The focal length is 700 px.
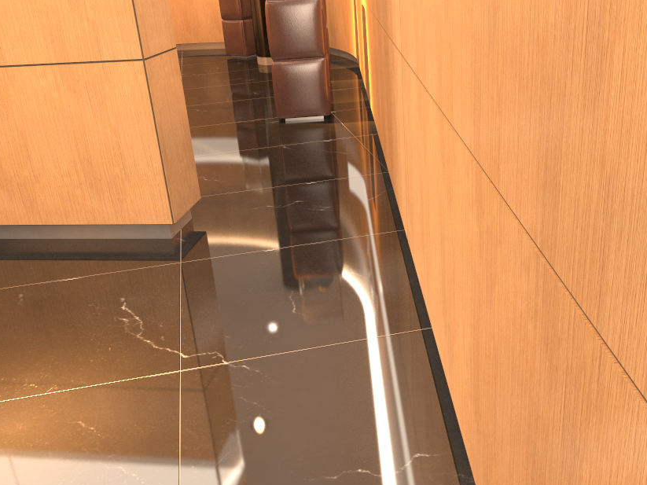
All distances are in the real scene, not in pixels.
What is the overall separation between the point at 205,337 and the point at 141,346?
25 centimetres

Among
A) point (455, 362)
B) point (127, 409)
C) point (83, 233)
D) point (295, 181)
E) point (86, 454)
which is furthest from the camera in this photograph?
point (295, 181)

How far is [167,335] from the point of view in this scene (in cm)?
278

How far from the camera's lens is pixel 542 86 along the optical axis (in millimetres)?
931

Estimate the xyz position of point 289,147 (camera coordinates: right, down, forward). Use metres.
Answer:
(-0.25, -0.72, 5.30)

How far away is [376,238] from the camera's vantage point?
3.52m

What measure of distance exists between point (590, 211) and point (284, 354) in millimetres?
1899

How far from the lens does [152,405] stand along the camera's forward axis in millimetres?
2341

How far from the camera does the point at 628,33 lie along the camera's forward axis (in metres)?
0.65

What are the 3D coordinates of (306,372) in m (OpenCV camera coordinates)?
(-0.06, 0.46, 2.45)

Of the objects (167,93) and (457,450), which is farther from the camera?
(167,93)

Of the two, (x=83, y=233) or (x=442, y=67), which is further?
(x=83, y=233)

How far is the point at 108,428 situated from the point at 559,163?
1.82 metres

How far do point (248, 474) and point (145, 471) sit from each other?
309mm

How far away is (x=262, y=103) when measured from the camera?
6.95m

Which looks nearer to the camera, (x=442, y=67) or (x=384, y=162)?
(x=442, y=67)

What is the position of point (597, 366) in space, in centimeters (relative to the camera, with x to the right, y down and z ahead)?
(31, 14, 79)

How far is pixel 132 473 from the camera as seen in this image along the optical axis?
203 cm

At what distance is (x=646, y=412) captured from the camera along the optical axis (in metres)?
0.66

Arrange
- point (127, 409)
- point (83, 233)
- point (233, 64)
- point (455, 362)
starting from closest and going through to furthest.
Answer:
point (455, 362), point (127, 409), point (83, 233), point (233, 64)

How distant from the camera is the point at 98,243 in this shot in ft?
12.4

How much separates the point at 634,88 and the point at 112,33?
10.1 ft

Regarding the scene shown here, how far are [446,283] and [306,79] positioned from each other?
422 cm
